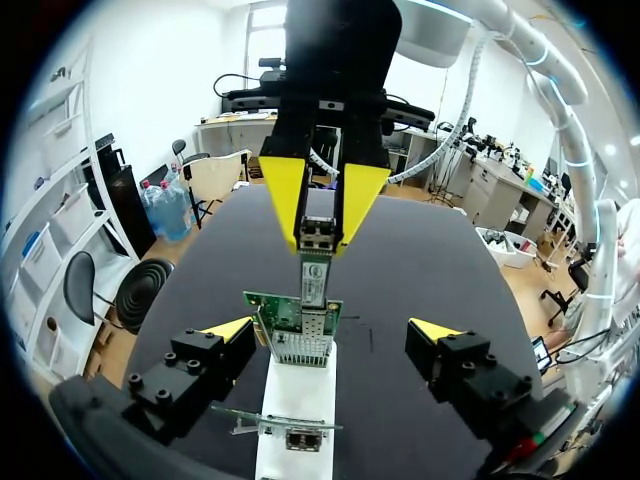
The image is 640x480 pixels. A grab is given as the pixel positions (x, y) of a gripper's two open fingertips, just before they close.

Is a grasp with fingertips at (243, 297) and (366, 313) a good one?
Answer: No

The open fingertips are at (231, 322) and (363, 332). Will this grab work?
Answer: No

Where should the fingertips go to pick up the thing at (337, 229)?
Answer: [[264, 261], [359, 266]]

